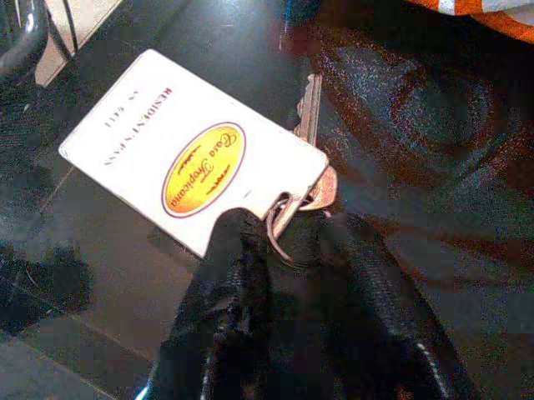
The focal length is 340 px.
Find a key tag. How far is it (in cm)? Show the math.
Location: (184, 153)
Edges: (148, 218), (235, 100)
Size in the image = √((235 − 148)² + (218 − 100)²) = 147 px
Physical size ≈ 5.3 cm
Depth = focal length × physical size / size in the image = 340 × 5.3 / 147 = 12.3 cm
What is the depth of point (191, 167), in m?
0.115
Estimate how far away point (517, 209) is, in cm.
12.1
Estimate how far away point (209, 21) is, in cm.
15.3
